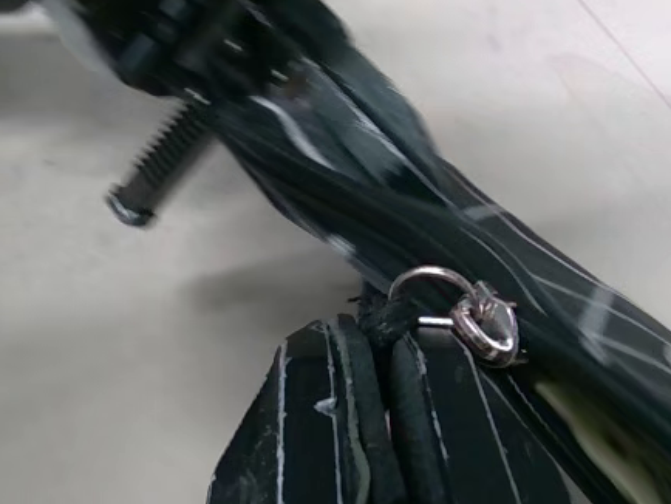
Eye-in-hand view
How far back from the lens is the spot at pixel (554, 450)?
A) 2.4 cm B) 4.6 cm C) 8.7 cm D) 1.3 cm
C)

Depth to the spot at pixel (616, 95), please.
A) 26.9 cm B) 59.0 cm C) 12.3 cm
A)

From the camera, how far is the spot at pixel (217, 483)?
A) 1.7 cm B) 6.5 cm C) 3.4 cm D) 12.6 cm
B)

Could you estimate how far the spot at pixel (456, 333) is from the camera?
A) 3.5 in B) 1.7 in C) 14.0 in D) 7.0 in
A)

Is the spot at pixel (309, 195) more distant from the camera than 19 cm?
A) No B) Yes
A)

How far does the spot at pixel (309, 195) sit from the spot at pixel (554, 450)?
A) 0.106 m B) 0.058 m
B)

